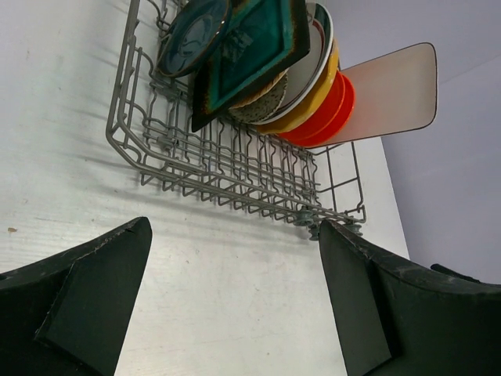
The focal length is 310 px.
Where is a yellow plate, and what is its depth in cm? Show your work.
Pixel: (290, 121)
Edges: (274, 132), (338, 59)
Span in the image = √((338 − 274)² + (132 − 59)²) = 97 px
True span ≈ 13.4 cm
Depth = focal length × true span ÷ span in the image = 310 × 13.4 ÷ 97 = 42.8 cm
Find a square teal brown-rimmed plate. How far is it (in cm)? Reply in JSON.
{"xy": [267, 38], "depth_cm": 38.9}
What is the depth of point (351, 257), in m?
0.103
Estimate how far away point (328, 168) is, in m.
0.681
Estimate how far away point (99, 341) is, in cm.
9.8
